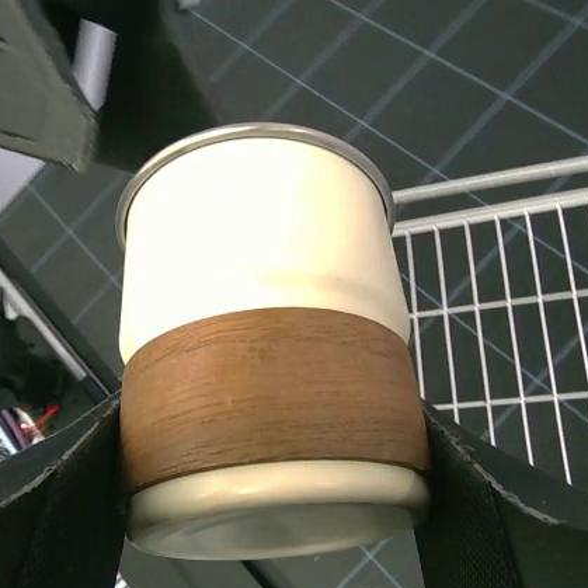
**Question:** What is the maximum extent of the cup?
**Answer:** approx. 0.102 metres

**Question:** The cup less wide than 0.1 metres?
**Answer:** yes

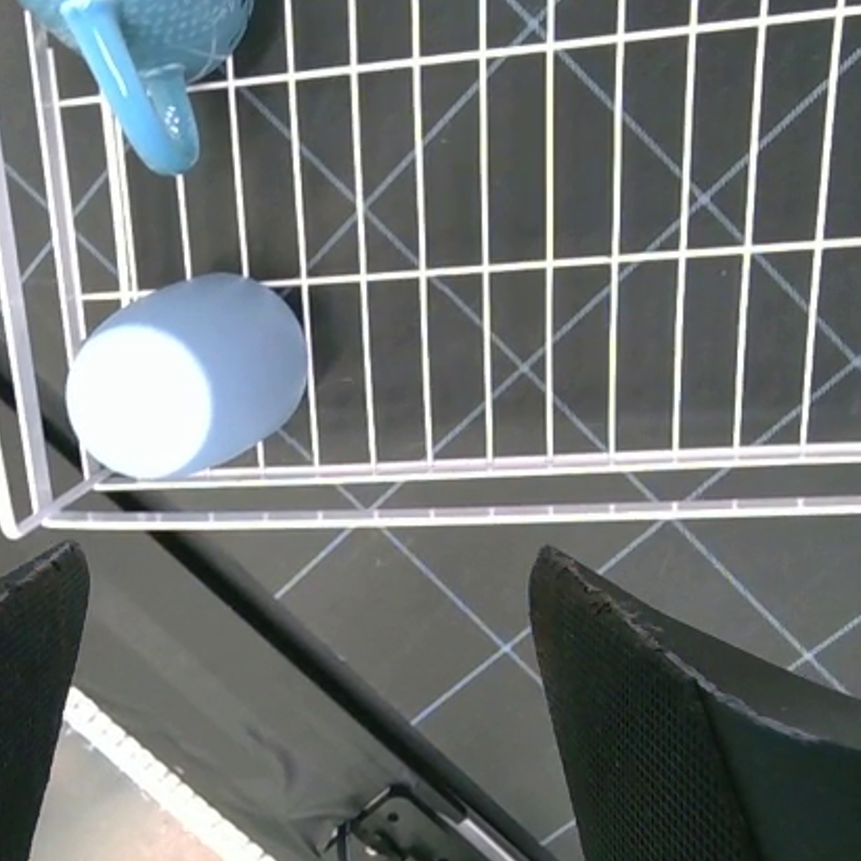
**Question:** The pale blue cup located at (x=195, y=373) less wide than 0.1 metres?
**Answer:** yes

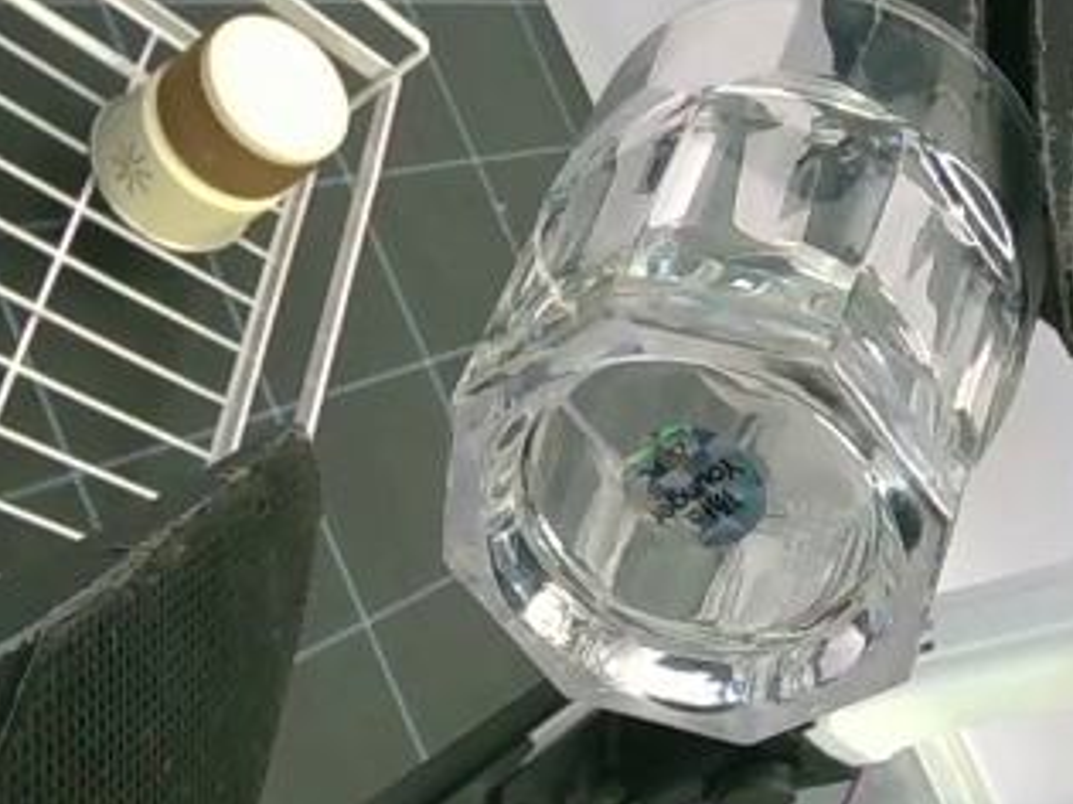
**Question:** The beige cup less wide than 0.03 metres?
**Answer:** no

